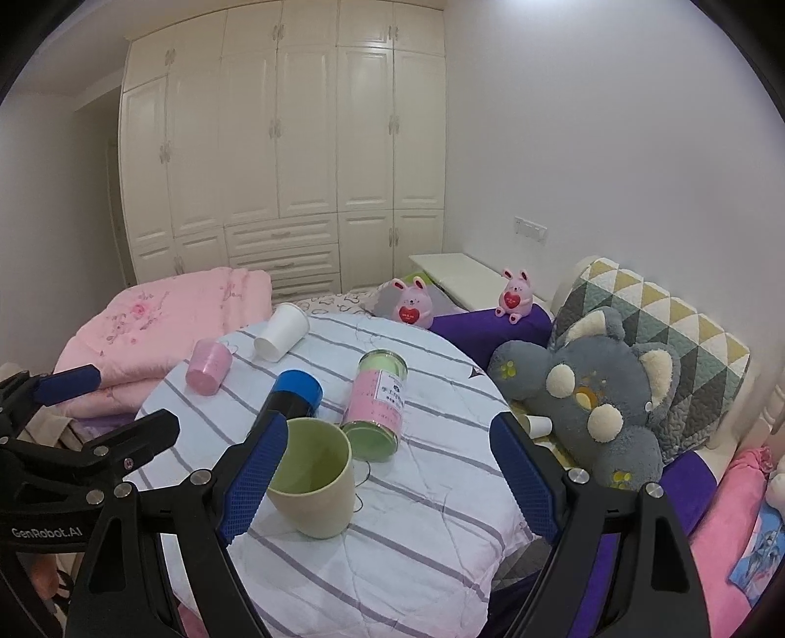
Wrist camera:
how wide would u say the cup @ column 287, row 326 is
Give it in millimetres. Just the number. 58
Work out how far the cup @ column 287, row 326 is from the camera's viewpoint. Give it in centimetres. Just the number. 47.5
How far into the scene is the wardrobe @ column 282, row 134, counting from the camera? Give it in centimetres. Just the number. 152.8
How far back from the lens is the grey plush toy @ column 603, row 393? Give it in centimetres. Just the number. 58.5
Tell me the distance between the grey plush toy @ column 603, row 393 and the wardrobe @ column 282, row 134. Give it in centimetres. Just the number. 208.1
